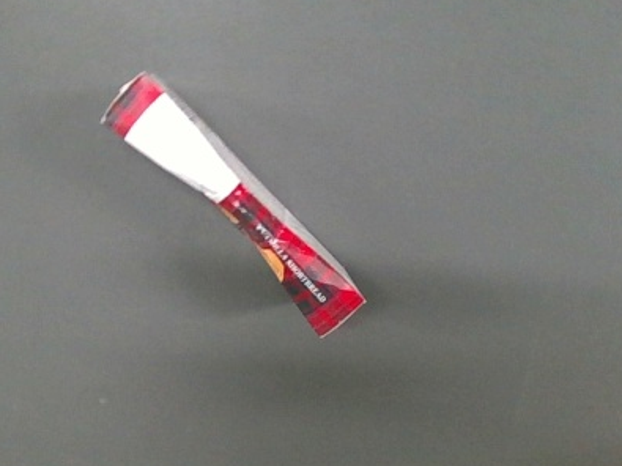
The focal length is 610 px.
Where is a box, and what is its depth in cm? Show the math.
Location: (233, 205)
Edges: (119, 89), (351, 317)
Apparent size = √((351 - 119)² + (317 - 89)²) = 325 px
Physical size ≈ 21.6 cm
Distance from the camera = focal length × physical size / apparent size = 610 × 21.6 / 325 = 40.5 cm
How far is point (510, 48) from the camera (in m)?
0.468
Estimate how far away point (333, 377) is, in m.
0.554
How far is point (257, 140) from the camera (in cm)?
49.2
